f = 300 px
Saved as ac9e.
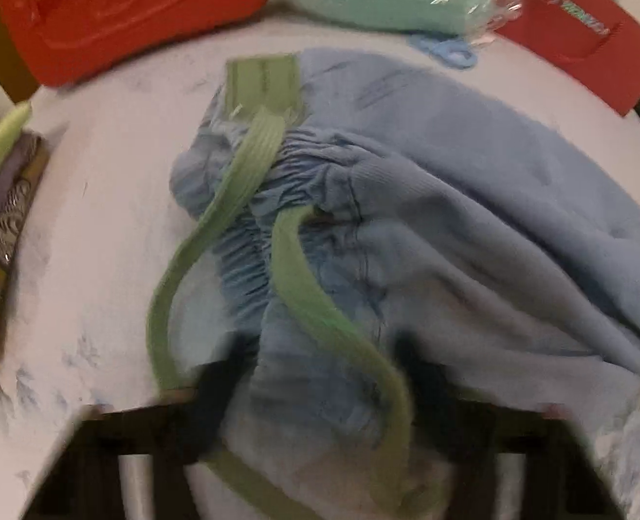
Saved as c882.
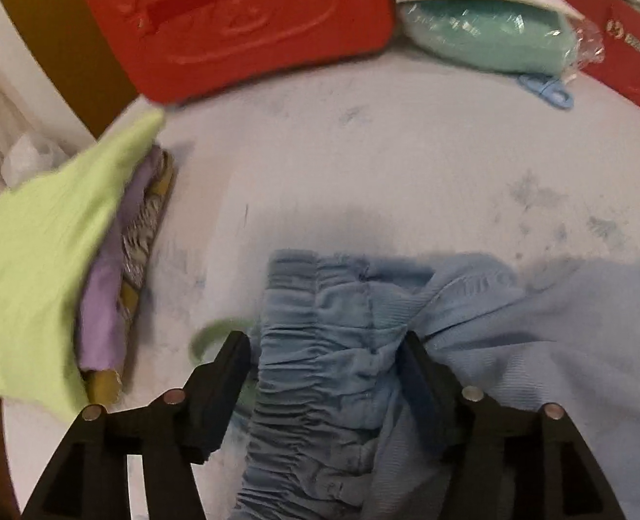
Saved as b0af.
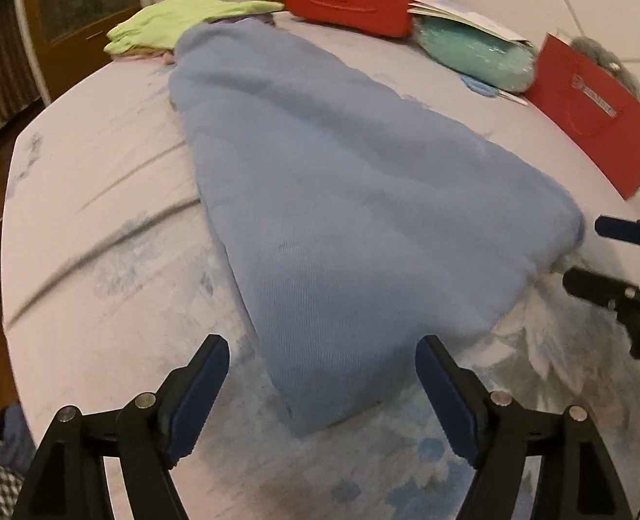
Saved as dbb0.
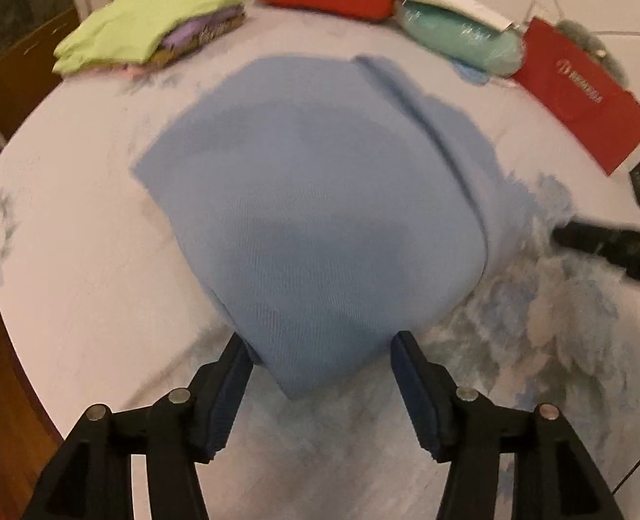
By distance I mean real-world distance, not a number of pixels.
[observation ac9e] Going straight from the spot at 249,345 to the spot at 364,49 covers 23.8 centimetres.
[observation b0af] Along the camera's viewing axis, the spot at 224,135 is 21.9 centimetres out.
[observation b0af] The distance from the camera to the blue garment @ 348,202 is 18.1 centimetres.
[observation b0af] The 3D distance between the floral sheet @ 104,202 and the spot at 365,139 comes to 21.9 centimetres.
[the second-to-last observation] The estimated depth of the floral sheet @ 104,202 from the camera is 20.4 centimetres.
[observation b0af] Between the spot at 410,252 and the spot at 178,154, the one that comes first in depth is the spot at 410,252.
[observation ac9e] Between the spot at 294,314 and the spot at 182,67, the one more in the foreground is the spot at 294,314.
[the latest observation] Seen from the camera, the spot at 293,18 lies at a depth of 42.6 centimetres.
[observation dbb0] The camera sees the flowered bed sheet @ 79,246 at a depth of 20.2 centimetres.
